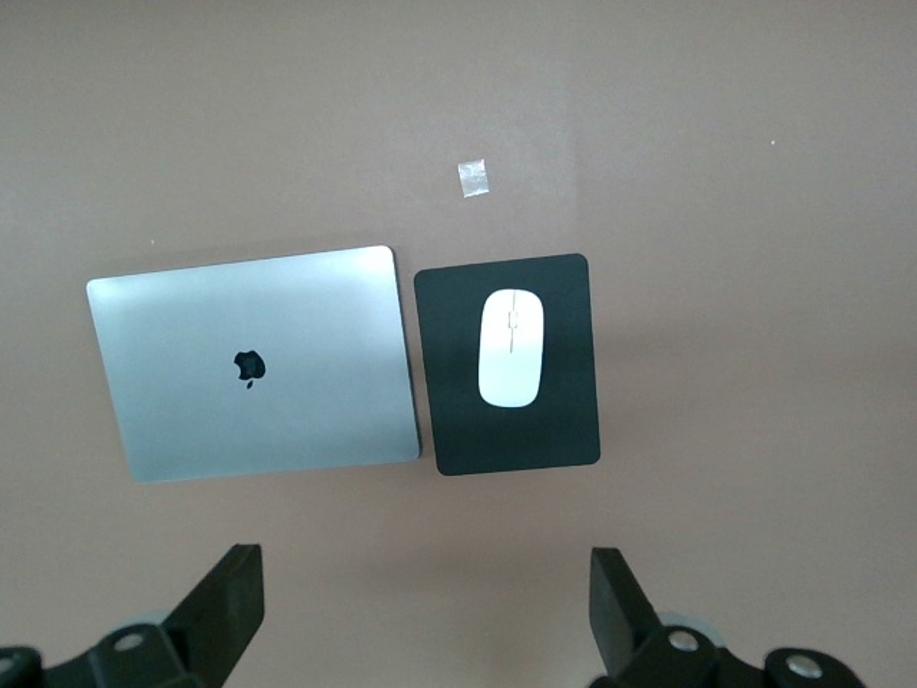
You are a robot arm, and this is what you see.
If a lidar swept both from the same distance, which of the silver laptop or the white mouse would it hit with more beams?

the silver laptop

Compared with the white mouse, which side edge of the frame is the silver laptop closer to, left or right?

left

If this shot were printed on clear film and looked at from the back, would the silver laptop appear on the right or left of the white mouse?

right

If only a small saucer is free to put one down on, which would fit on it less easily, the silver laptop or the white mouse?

the silver laptop

